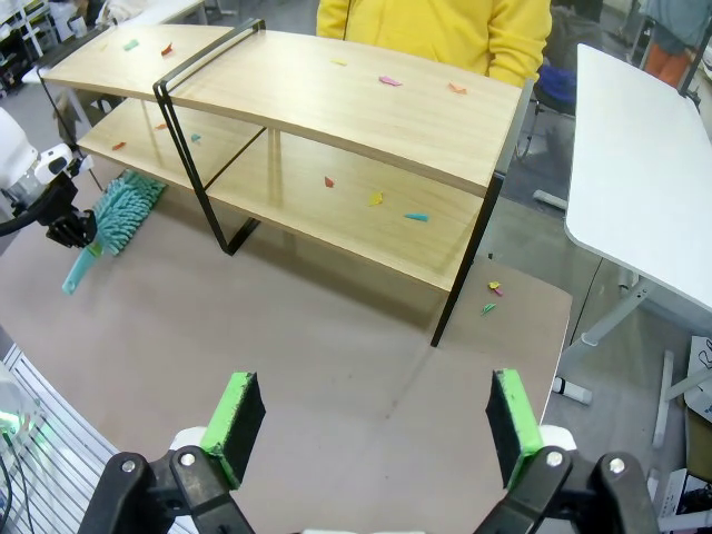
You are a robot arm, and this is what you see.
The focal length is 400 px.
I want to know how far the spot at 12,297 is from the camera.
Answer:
0.66 m
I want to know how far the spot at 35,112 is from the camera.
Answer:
2.15 m
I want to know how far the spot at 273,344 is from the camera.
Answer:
0.62 m
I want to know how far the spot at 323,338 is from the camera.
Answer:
0.62 m
